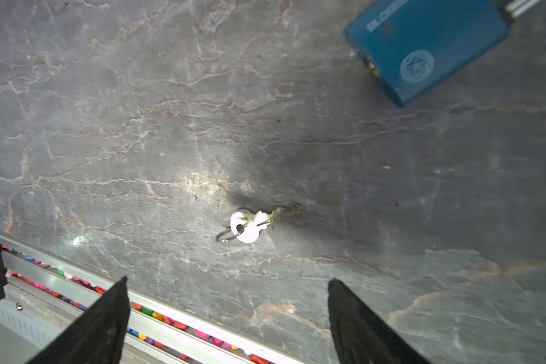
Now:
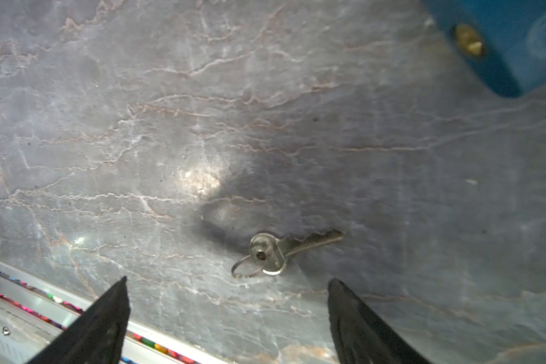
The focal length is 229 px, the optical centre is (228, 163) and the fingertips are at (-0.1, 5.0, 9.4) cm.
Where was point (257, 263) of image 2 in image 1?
[237, 234]
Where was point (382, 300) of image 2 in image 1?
[330, 261]
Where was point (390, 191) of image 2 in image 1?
[332, 174]
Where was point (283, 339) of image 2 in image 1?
[258, 299]
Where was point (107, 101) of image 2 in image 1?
[122, 103]
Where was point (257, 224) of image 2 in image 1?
[237, 202]
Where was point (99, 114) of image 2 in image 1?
[114, 114]
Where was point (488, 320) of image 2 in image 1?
[405, 274]
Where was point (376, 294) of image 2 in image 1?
[326, 257]
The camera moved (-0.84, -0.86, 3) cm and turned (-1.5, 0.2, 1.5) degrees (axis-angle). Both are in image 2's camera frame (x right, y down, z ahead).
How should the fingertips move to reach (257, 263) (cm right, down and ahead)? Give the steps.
Same point in image 1: (237, 234)
Lens distortion: small
Corrected for the turn = (237, 234) rotated by (1.5, -0.2, -1.5) degrees = (238, 227)
Disparity in y = 227 − 263 = -36 px
Pixels from centre = 227 − 163 = 64 px
Depth = (focal length × move down − pixels from centre × move ahead) ÷ disparity = (229 × (-0.86) − 64 × 3) ÷ (-36) = (-196.94 − 192) ÷ (-36) = -388.94 ÷ (-36) = 10.8 cm
Right of the camera ≈ 1.4 cm
Down from the camera ≈ 4.4 cm
From the fingertips = (right, down, depth) − fingertips = (1.4, 4.4, 10.8) − (-0.1, 5.0, 9.4) = (1.5, -0.6, 1.4) cm
Would closing now pinch that exact spot? maybe
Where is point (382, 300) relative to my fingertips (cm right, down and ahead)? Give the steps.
Same point in image 1: (330, 261)
Lens distortion: small
Corrected for the turn = (330, 261) rotated by (1.5, -0.2, -1.5) degrees = (330, 251)
Disparity in x = 330 − 382 = -52 px
Pixels from centre = 330 − 228 = 102 px
Depth = (focal length × move right − pixels from centre × move ahead) ÷ disparity = (229 × (-0.84) − 102 × 3) ÷ (-52) = (-192.36 − 306) ÷ (-52) = -498.36 ÷ (-52) = 9.6 cm
Right of the camera ≈ 6.4 cm
Down from the camera ≈ 5.4 cm
From the fingertips = (right, down, depth) − fingertips = (6.4, 5.4, 9.6) − (-0.1, 5.0, 9.4) = (6.5, 0.4, 0.2) cm
Would closing now pinch that exact spot? no
